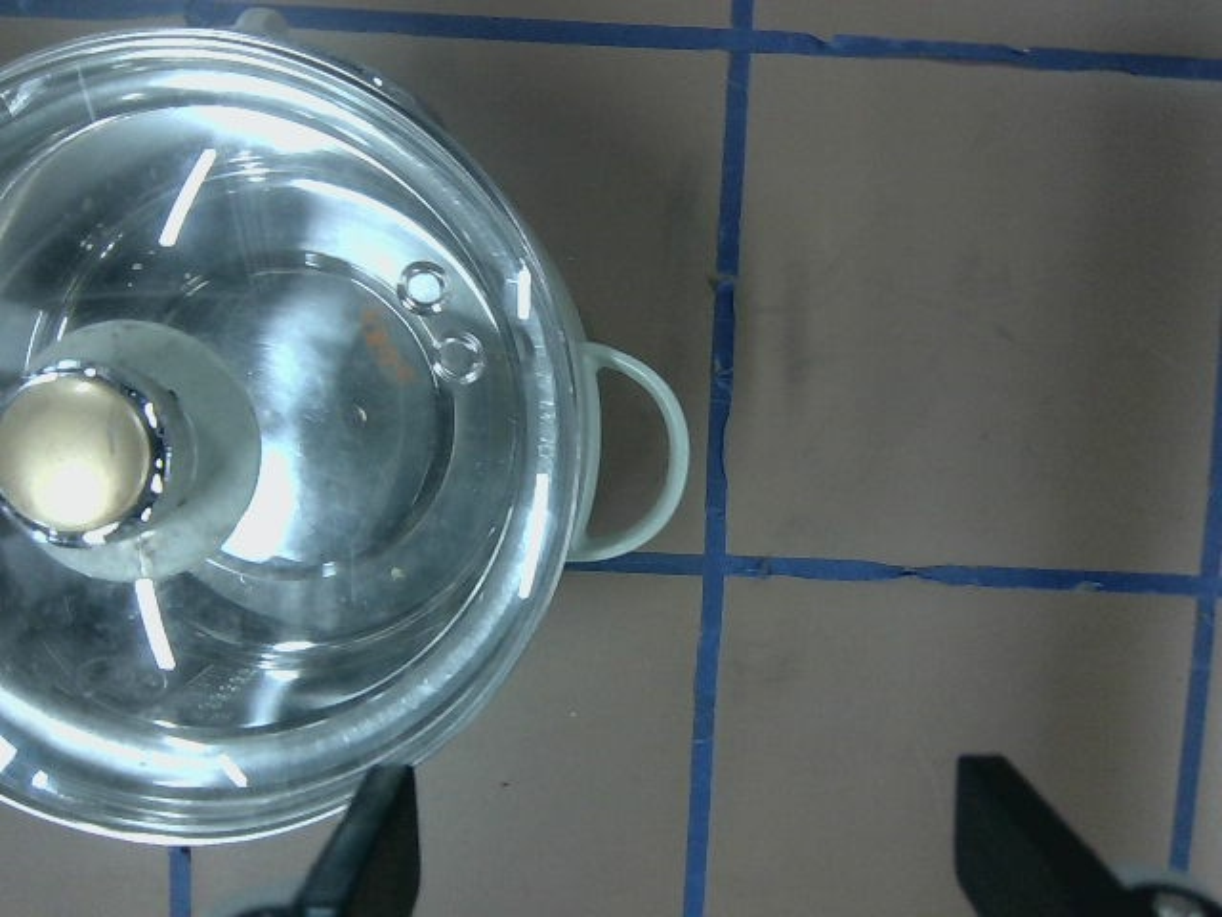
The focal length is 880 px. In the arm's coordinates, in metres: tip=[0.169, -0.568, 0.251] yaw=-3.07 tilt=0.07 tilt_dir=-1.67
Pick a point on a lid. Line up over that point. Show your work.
Lid: pixel (291, 419)
Where the gripper would land: (637, 573)
Error right in the picture: about -0.137 m
Error up in the picture: about 0.073 m
Picture right, in the arm's axes = (cos(yaw), sin(yaw)) = (cos(-3.07), sin(-3.07)) = (-0.997, -0.072)
Picture up, in the arm's axes = (-sin(yaw), cos(yaw)) = (0.072, -0.997)
Move = error right * picture right + error up * picture up = -0.137 * (-0.997, -0.072) + 0.073 * (0.072, -0.997) = (0.142, -0.063) m
Goal = tip + move = (0.169, -0.568) + (0.142, -0.063) = (0.311, -0.631) m
Distance to move = sqrt(0.142^2 + (-0.063)^2) = 0.155 m
Already lined up (within 0.02 m)? 0.155 >= 0.02, so no
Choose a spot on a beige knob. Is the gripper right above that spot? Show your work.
Beige knob: pixel (73, 434)
Where the gripper would land: (637, 573)
Error right in the picture: about -0.140 m
Error up in the picture: about 0.066 m
Picture right, in the arm's axes = (cos(yaw), sin(yaw)) = (cos(-3.07), sin(-3.07)) = (-0.997, -0.072)
Picture up, in the arm's axes = (-sin(yaw), cos(yaw)) = (0.072, -0.997)
Move = error right * picture right + error up * picture up = -0.140 * (-0.997, -0.072) + 0.066 * (0.072, -0.997) = (0.144, -0.056) m
Goal = tip + move = (0.169, -0.568) + (0.144, -0.056) = (0.313, -0.624) m
Distance to move = sqrt(0.144^2 + (-0.056)^2) = 0.155 m
Lined up (within 0.02 m)? 0.155 >= 0.02, so no
